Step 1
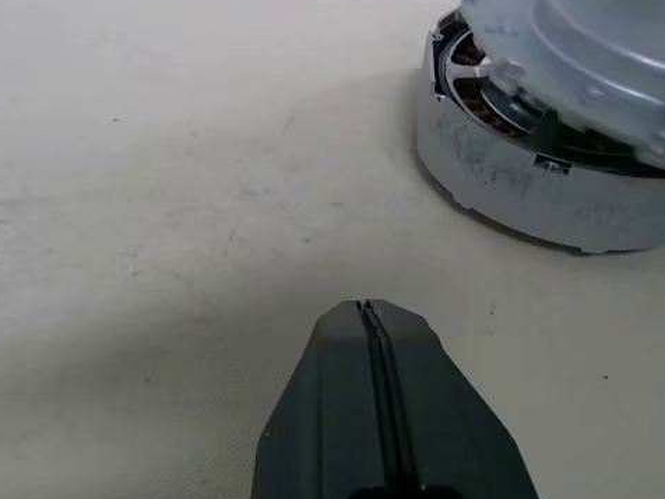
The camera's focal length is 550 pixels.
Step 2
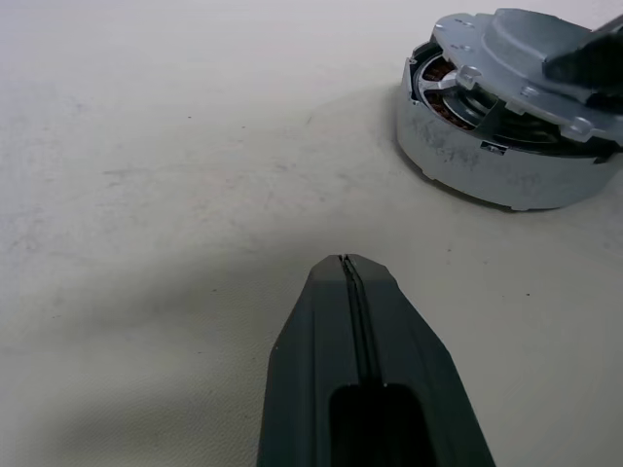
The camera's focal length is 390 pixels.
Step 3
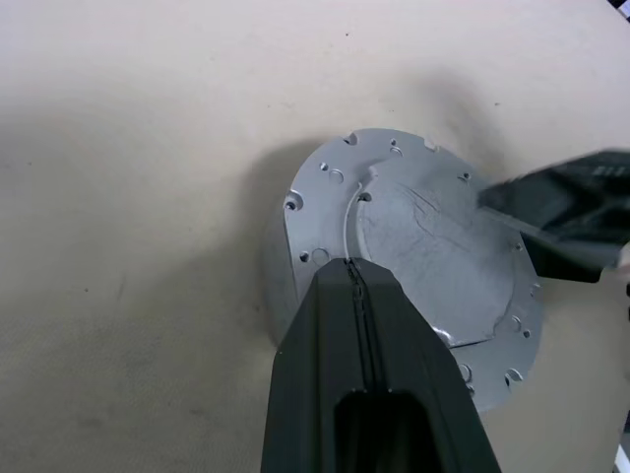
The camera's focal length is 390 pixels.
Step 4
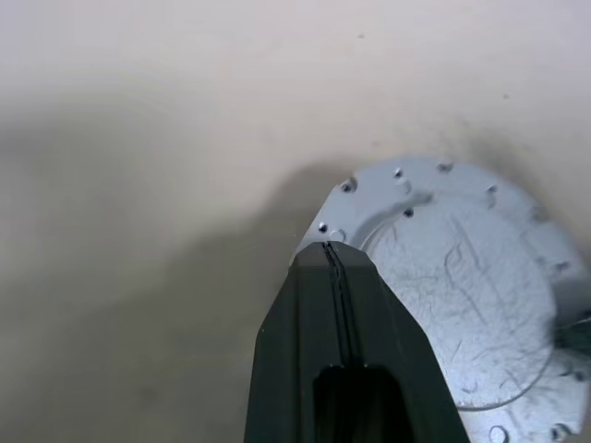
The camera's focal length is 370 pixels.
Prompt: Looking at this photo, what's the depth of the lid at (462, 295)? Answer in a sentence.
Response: The picture puts the lid at (462, 295) at a depth of 0.101 meters.

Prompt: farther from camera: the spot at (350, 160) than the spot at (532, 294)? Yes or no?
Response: yes

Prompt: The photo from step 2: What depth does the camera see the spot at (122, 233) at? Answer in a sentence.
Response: The spot at (122, 233) lies at roughly 0.132 meters from the camera.

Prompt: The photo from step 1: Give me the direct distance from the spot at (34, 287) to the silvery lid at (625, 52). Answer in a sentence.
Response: As the crow flies, the spot at (34, 287) to the silvery lid at (625, 52) is 0.144 meters.

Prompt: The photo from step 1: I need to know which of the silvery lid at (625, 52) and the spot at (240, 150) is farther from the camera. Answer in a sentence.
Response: From the camera's viewpoint, the farther of the silvery lid at (625, 52) and the spot at (240, 150) is the spot at (240, 150).

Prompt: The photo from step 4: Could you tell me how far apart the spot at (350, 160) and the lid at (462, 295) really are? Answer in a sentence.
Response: The real-world distance between the spot at (350, 160) and the lid at (462, 295) is approximately 0.082 meters.

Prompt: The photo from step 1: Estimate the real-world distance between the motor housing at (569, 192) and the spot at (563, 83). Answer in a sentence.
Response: From the motor housing at (569, 192) to the spot at (563, 83) it is 0.026 meters.

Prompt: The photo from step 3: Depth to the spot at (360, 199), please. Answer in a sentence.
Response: The spot at (360, 199) sits 0.121 meters from the camera.

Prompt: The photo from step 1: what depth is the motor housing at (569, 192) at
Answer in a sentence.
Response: The motor housing at (569, 192) sits 0.123 meters from the camera.

